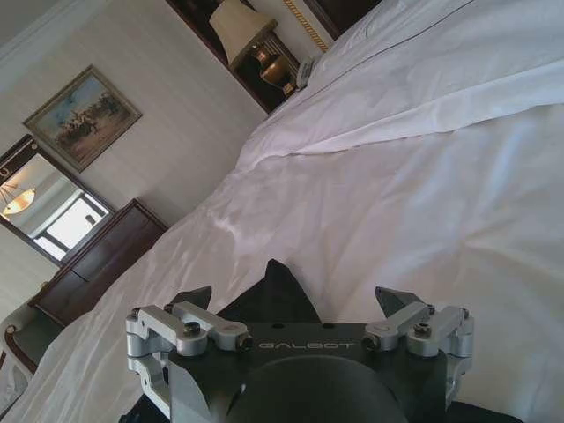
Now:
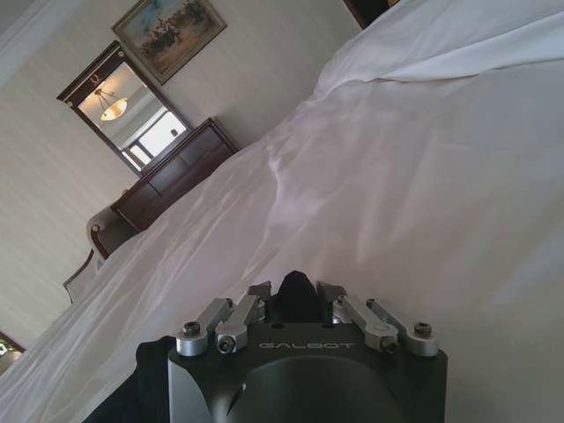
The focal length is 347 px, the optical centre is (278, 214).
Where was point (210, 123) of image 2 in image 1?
[134, 204]
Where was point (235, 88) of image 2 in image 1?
[156, 169]
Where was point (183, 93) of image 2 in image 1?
[103, 178]
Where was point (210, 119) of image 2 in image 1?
[134, 200]
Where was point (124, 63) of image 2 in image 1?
[38, 155]
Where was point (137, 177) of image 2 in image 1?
[57, 267]
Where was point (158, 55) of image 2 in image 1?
[74, 145]
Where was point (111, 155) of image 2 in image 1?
[23, 246]
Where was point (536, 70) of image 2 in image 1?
[370, 147]
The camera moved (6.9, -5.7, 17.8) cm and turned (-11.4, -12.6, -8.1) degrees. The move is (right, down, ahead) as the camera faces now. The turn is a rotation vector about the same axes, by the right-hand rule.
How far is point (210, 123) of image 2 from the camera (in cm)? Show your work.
Match in image 1: (134, 204)
Lens distortion: small
Without the rotation = (134, 204) rotated by (11.4, 12.6, 8.1) degrees = (222, 122)
Disparity in x = 222 - 210 = 12 px
Pixels from centre = 222 - 278 = -56 px
Depth = (focal length · move right - pixels from centre · move ahead) / disparity = (347 · 6.9 - (-56) · 17.8) / 12 = (2394.3 - (-996.8)) / 12 = 3391.1 / 12 = 282.6 cm
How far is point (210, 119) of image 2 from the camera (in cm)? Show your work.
Match in image 1: (134, 200)
Lens distortion: small
Without the rotation = (134, 200) rotated by (11.4, 12.6, 8.1) degrees = (222, 118)
Disparity in x = 222 - 210 = 12 px
Pixels from centre = 222 - 278 = -56 px
Depth = (focal length · move right - pixels from centre · move ahead) / disparity = (347 · 6.9 - (-56) · 17.8) / 12 = (2394.3 - (-996.8)) / 12 = 3391.1 / 12 = 282.6 cm
